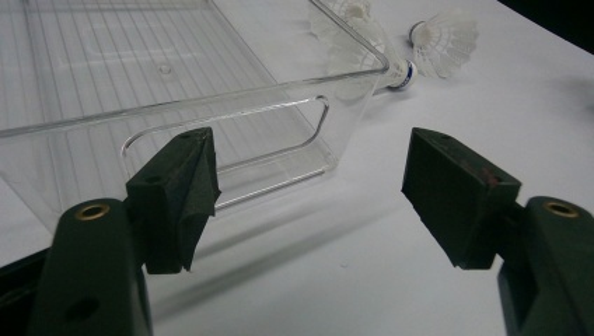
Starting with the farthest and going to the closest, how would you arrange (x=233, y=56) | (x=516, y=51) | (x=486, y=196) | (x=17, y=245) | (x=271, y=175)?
(x=516, y=51)
(x=233, y=56)
(x=271, y=175)
(x=17, y=245)
(x=486, y=196)

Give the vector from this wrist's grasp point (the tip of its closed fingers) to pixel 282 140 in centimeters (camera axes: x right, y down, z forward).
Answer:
(-1.5, -1.4, 9.8)

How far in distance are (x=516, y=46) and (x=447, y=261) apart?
403 mm

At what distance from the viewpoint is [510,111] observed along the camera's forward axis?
0.305 m

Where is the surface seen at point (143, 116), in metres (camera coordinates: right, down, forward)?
(-0.047, -0.016, 0.093)

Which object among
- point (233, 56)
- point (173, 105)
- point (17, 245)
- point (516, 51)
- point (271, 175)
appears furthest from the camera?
point (516, 51)

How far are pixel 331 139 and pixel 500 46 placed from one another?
36.0 centimetres

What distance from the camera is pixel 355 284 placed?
0.153 metres

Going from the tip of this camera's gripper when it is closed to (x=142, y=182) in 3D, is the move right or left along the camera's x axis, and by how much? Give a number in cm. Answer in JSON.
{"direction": "left", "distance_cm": 4.1}

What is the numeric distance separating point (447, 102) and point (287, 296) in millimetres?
240

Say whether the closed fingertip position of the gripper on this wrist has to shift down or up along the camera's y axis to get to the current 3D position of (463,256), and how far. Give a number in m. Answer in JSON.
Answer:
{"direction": "down", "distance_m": 0.029}

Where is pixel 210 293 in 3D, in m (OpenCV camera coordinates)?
(-0.039, 0.056, 0.136)

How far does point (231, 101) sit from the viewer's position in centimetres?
10.4

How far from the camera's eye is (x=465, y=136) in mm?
259

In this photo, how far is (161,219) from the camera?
74 mm

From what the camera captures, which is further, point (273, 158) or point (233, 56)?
point (233, 56)

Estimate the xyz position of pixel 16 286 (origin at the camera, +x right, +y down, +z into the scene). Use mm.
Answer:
(-57, 24, 61)

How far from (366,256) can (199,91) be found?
160mm

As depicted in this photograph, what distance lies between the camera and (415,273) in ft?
0.540

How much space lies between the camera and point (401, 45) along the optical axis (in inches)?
13.67

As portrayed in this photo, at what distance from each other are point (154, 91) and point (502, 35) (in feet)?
1.577

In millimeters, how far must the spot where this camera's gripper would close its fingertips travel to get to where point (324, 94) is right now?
39

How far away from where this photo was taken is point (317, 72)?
272 mm

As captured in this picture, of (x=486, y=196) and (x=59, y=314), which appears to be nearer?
(x=59, y=314)

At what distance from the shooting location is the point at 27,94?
0.605 ft

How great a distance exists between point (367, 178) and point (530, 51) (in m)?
0.399

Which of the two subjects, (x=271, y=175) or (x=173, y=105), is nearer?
(x=173, y=105)
